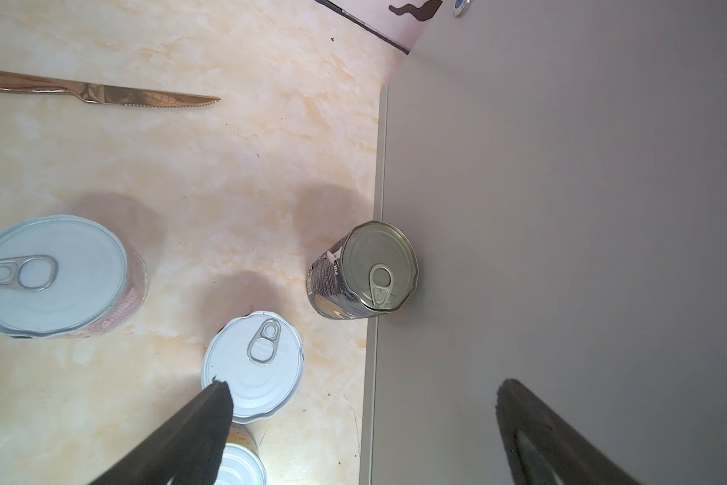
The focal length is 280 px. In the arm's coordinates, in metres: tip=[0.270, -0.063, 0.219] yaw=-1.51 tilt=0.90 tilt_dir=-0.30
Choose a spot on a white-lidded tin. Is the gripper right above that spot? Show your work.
White-lidded tin: at (255, 356)
Going straight down, the gripper lands at: (280, 372)
Gap right in the picture: about -0.019 m
Gap up in the picture: about 0.011 m
Picture right, in the arm's axes = (cos(yaw), sin(yaw)) = (cos(-1.51), sin(-1.51)) = (0.061, -0.998)
Picture up, in the arm's axes = (-sin(yaw), cos(yaw)) = (0.998, 0.061)
Move = gap right * picture right + gap up * picture up = -0.019 * (0.061, -0.998) + 0.011 * (0.998, 0.061) = (0.010, 0.020) m
New position = tip + move = (0.270, -0.063) + (0.010, 0.020) = (0.280, -0.043) m
Distance to move = sqrt(0.010^2 + 0.020^2) = 0.022 m
Lined up (within 0.02 m)? 0.022 >= 0.02, so no
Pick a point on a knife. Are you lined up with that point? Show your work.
Knife: at (135, 95)
Going straight down, the gripper lands at: (280, 372)
Gap right in the picture: about -0.159 m
Gap up in the picture: about 0.242 m
Picture right, in the arm's axes = (cos(yaw), sin(yaw)) = (cos(-1.51), sin(-1.51)) = (0.061, -0.998)
Picture up, in the arm's axes = (-sin(yaw), cos(yaw)) = (0.998, 0.061)
Move = gap right * picture right + gap up * picture up = -0.159 * (0.061, -0.998) + 0.242 * (0.998, 0.061) = (0.232, 0.173) m
New position = tip + move = (0.270, -0.063) + (0.232, 0.173) = (0.502, 0.110) m
Distance to move = sqrt(0.232^2 + 0.173^2) = 0.289 m
Lined up (within 0.02 m)? 0.289 >= 0.02, so no
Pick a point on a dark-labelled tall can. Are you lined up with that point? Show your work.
Dark-labelled tall can: at (364, 276)
Going straight down, the gripper lands at: (280, 372)
Gap right in the picture: about 0.053 m
Gap up in the picture: about 0.068 m
Picture right, in the arm's axes = (cos(yaw), sin(yaw)) = (cos(-1.51), sin(-1.51)) = (0.061, -0.998)
Picture up, in the arm's axes = (-sin(yaw), cos(yaw)) = (0.998, 0.061)
Move = gap right * picture right + gap up * picture up = 0.053 * (0.061, -0.998) + 0.068 * (0.998, 0.061) = (0.071, -0.049) m
New position = tip + move = (0.270, -0.063) + (0.071, -0.049) = (0.341, -0.112) m
Distance to move = sqrt(0.071^2 + (-0.049)^2) = 0.086 m
Lined up (within 0.02 m)? 0.086 >= 0.02, so no
